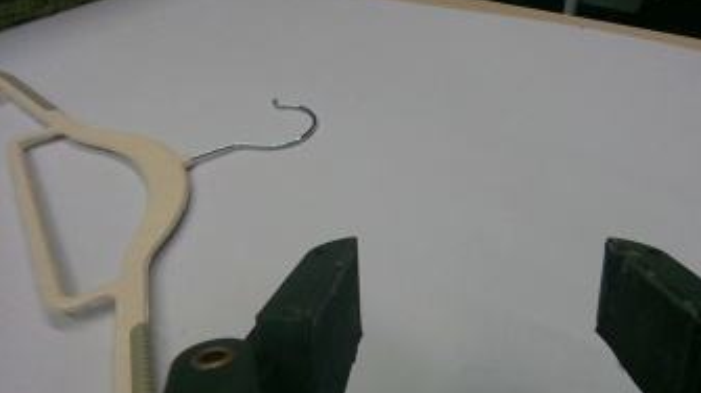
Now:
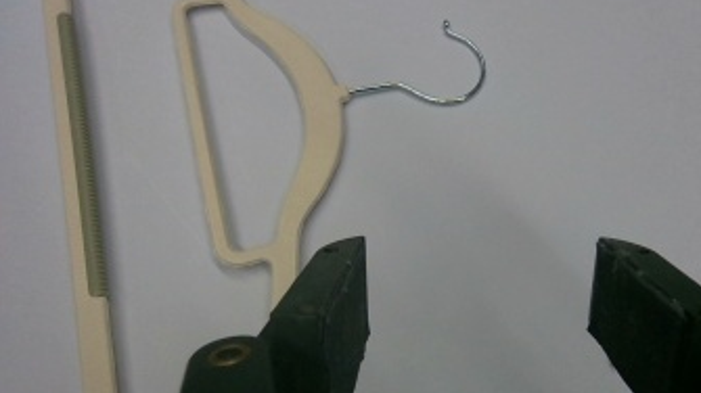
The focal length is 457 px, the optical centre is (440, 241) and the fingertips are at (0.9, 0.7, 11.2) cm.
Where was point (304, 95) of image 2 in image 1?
[146, 171]
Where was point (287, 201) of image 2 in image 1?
[133, 243]
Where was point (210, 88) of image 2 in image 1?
[47, 190]
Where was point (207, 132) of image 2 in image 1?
[41, 220]
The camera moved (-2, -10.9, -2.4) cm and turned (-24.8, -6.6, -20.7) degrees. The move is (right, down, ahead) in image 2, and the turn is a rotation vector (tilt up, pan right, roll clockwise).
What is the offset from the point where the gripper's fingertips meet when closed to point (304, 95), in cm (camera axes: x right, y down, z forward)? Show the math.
Match in image 1: (146, 171)
Lens distortion: small
Without the rotation = (146, 171) rotated by (24.8, 6.6, 20.7) degrees = (246, -161)
Parallax in y = -161 − 95 = -256 px
Pixels from centre = -161 − 241 = -402 px
Depth = (focal length × move down − pixels from centre × move ahead) / parallax = (457 × (-10.9) − (-402) × (-2.4)) / (-256) = (-4981.3 − 964.8) / (-256) = -5946.1 / (-256) = 23.2 cm
Right of the camera = (x − centre x) × depth / focal length = (304 − 440) × 23.2 / 457 = -6.9 cm
Down from the camera = (y − centre y) × depth / focal length = (95 − 241) × 23.2 / 457 = -7.4 cm
From the fingertips = (right, down, depth) − fingertips = (-6.9, -7.4, 23.2) − (0.9, 0.7, 11.2) = (-7.8, -8.1, 12.0) cm
Is that point where the fingertips would close? no
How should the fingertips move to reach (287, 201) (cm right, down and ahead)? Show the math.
Match in image 1: (133, 243)
Lens distortion: small
Without the rotation = (133, 243) rotated by (24.8, 6.6, 20.7) degrees = (222, -70)
Parallax in y = -70 − 201 = -271 px
Pixels from centre = -70 − 241 = -311 px
Depth = (focal length × move down − pixels from centre × move ahead) / parallax = (457 × (-10.9) − (-311) × (-2.4)) / (-271) = (-4981.3 − 746.4) / (-271) = -5727.7 / (-271) = 21.1 cm
Right of the camera = (x − centre x) × depth / focal length = (287 − 440) × 21.1 / 457 = -7.1 cm
Down from the camera = (y − centre y) × depth / focal length = (201 − 241) × 21.1 / 457 = -1.8 cm
From the fingertips = (right, down, depth) − fingertips = (-7.1, -1.8, 21.1) − (0.9, 0.7, 11.2) = (-8.0, -2.5, 9.9) cm
Is that point where the fingertips would close? no
